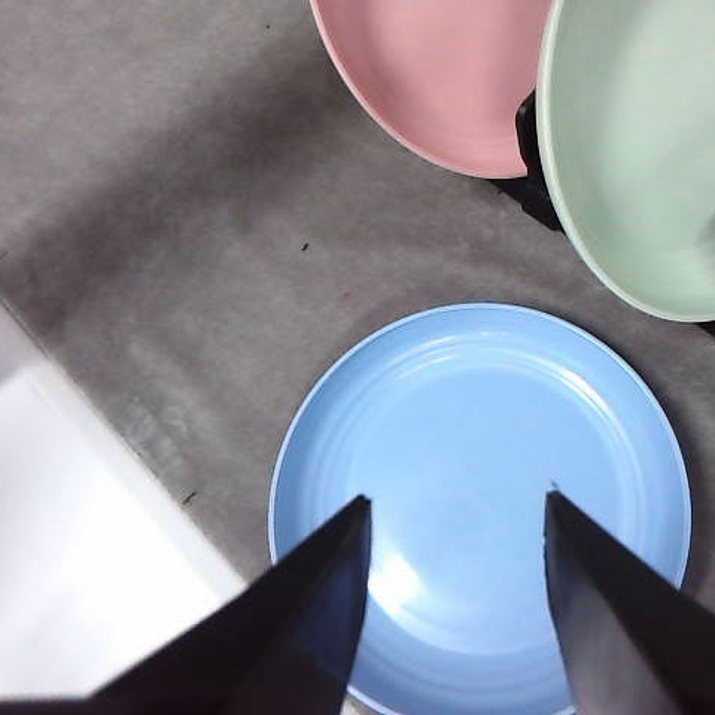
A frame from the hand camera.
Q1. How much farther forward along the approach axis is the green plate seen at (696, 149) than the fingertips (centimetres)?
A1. Approximately 23.5 cm.

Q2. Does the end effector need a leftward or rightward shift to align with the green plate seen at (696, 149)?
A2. Going by the photo, right.

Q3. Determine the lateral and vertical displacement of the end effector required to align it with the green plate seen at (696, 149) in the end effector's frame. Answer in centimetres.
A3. You'd move 11.6 cm right and 4.7 cm up.

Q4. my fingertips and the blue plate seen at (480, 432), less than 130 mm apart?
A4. No.

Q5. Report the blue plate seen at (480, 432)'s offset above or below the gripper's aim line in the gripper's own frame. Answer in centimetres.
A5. You'd move 9.1 cm down.

